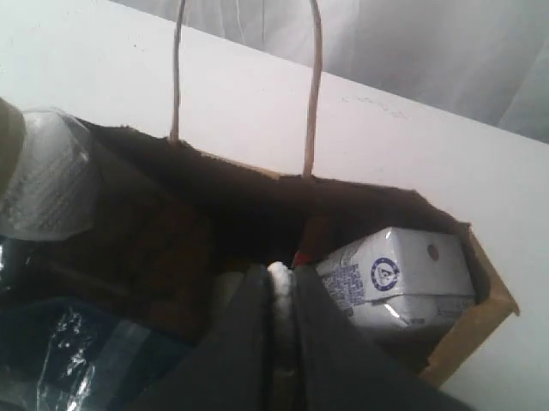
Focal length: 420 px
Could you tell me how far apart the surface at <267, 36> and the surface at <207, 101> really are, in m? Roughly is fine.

0.24

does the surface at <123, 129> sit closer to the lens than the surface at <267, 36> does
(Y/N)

Y

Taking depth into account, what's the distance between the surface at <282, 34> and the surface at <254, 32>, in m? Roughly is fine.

0.06

